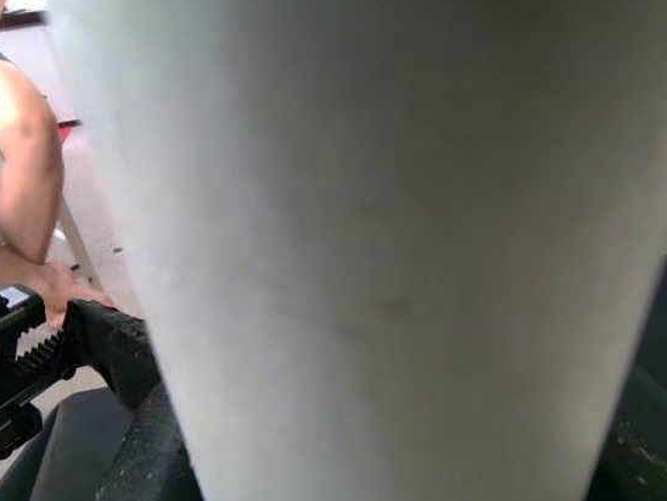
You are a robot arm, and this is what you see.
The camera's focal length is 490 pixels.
The depth of the point at (164,489) is 60 mm.
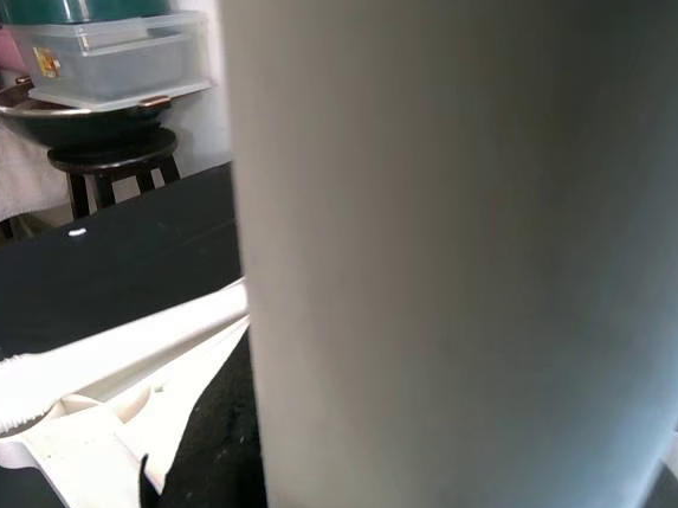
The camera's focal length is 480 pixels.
The depth of the point at (372,38) is 40 mm.
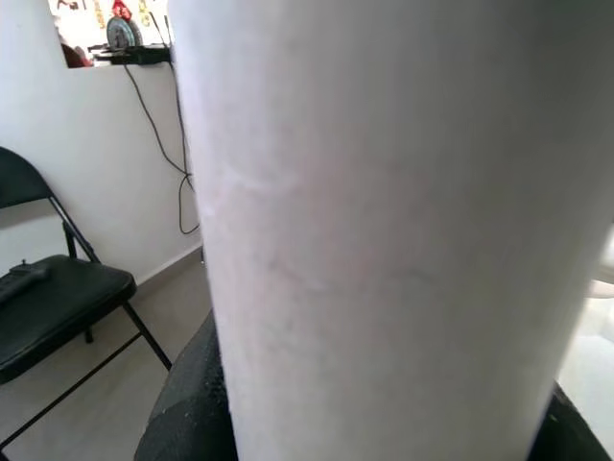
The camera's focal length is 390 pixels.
The depth of the point at (438,424) is 61 mm.
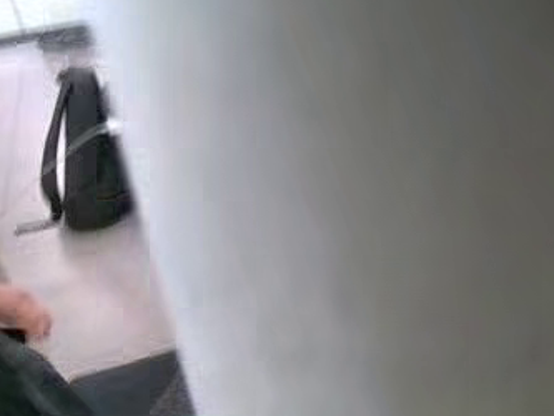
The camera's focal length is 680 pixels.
The depth of the point at (265,391) is 59 mm.
